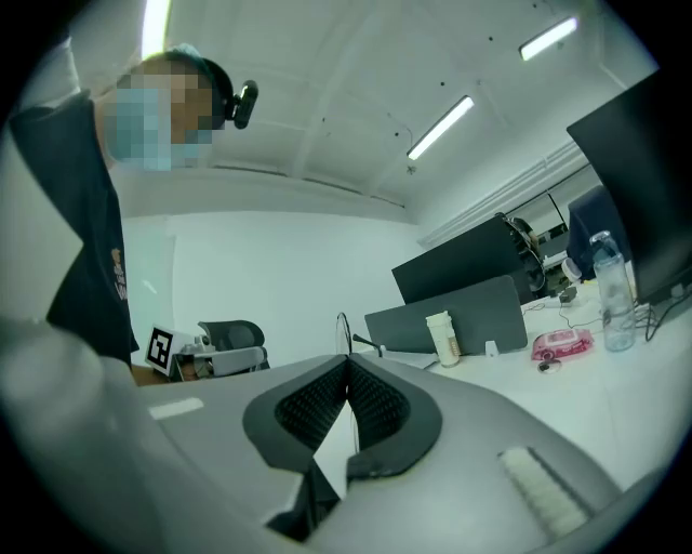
- measured depth of the point at (457,356): 47 centimetres
- estimated depth of the point at (263,171): 223 centimetres
- the point at (209,279) distance from lens: 136 centimetres
- nearer of the point at (353,308) and the point at (496,232): the point at (496,232)
- the point at (357,122) depth (from camera): 181 centimetres
